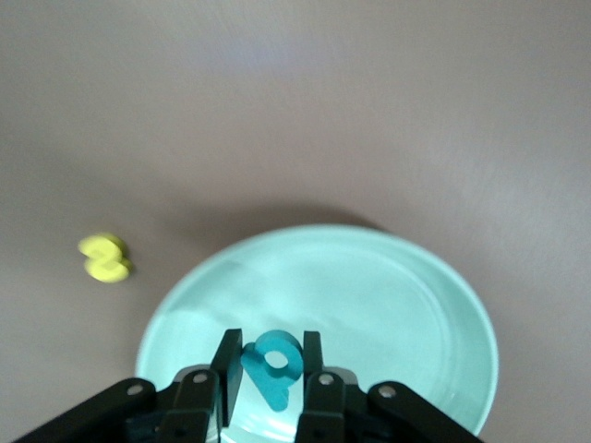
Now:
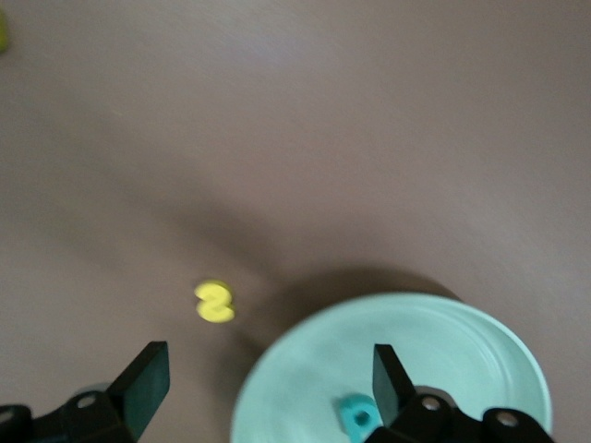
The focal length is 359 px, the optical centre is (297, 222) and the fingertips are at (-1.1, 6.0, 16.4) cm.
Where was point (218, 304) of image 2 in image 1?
[108, 261]
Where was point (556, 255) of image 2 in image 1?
[497, 172]
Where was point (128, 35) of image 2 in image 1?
out of view
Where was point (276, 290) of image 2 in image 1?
[178, 239]
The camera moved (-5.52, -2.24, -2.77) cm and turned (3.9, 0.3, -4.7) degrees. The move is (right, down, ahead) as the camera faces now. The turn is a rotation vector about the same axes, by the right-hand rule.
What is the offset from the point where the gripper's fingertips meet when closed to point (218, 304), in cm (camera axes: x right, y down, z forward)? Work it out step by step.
Match in image 1: (108, 261)
Lens distortion: small
Without the rotation = (108, 261) rotated by (-3.9, -0.3, 4.7) degrees = (100, 270)
Disparity in x = 100 − 218 = -118 px
Pixels from centre = 100 − 297 = -197 px
Depth = (focal length × move right − pixels from centre × move ahead) / disparity = (359 × (-5.52) − (-197) × (-2.77)) / (-118) = (-1981.68 − 545.69) / (-118) = -2527.37 / (-118) = 21.4 cm
Right of the camera = (x − centre x) × depth / focal length = (218 − 297) × 21.4 / 359 = -4.7 cm
Down from the camera = (y − centre y) × depth / focal length = (304 − 222) × 21.4 / 359 = 4.9 cm
From the fingertips = (right, down, depth) − fingertips = (-4.7, 4.9, 21.4) − (-1.1, 6.0, 16.4) = (-3.6, -1.1, 5.0) cm
Between the fingers? no
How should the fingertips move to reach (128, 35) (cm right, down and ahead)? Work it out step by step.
Match in image 1: out of view, so can't triangulate
Depth by eye ≈ 18.8 cm
Right of the camera ≈ -9.0 cm
Down from the camera ≈ -10.0 cm
From the fingertips = (right, down, depth) − fingertips = (-9.0, -10.0, 18.8) − (-1.1, 6.0, 16.4) = (-7.9, -16.0, 2.4) cm
Between the fingers? no
